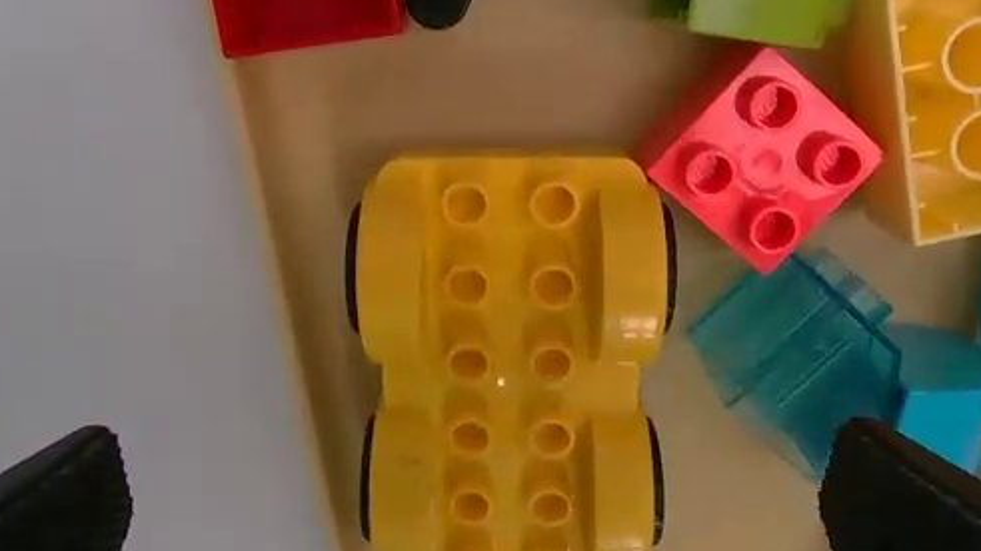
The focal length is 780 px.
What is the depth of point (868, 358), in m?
0.160
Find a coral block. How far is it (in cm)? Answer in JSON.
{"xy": [762, 158], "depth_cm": 14.7}
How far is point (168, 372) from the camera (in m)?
0.185
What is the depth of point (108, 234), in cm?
17.6
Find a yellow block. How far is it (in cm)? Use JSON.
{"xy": [912, 128], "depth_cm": 14.8}
